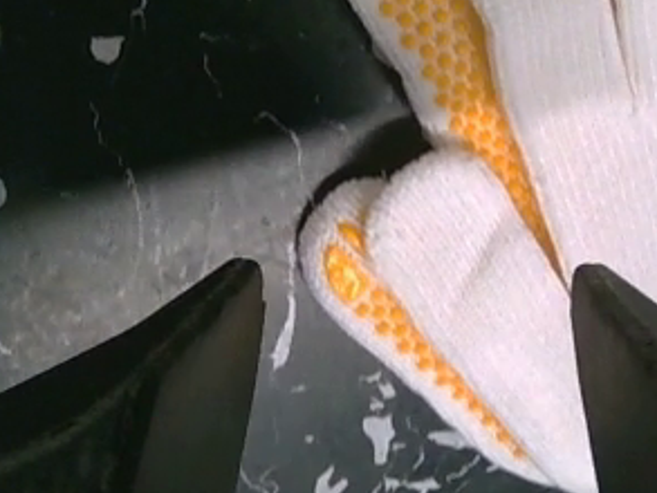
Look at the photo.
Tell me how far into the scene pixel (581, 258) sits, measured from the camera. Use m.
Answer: 0.190
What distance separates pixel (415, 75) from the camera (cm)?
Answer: 16.9
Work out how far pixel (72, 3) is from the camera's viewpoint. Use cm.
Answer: 16.0
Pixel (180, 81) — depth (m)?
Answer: 0.170
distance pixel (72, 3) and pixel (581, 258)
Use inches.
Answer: 4.6
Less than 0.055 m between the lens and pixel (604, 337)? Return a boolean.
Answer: False
